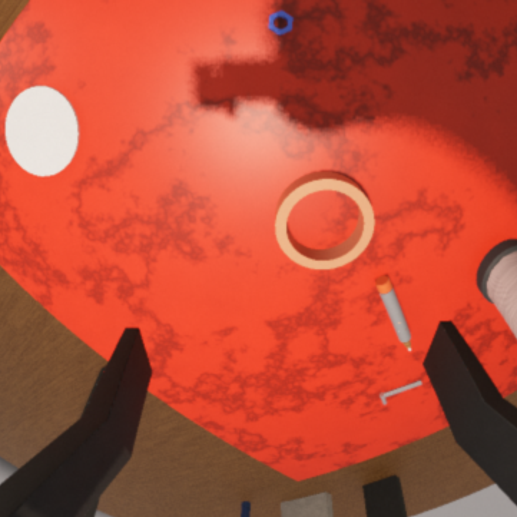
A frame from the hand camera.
- Horizontal alignment with the coaster at (42, 131) requires moving which way, left or right?
1) right
2) left
- 2
- The marker at (394, 310), left or right of the fingertips, and how much?
1) 15.3 cm to the right
2) 15.3 cm to the left
- 1
- Is the roll of tape at (334, 252) sitting left or right of the fingertips?
1) right
2) left
- 1
- What distance separates the nut at (281, 30) from the camera?
1) 5.4 cm
2) 14.4 cm
3) 8.8 cm
4) 23.6 cm
- 4
- Guess how far the spot at (169, 55) is from the lens.
1) 50.2 cm
2) 6.7 cm
3) 13.1 cm
4) 25.6 cm
- 4
- For alignment with the spot at (501, 155), what lateral step should the arm take?
1) 25.3 cm to the right
2) 25.3 cm to the left
- 1
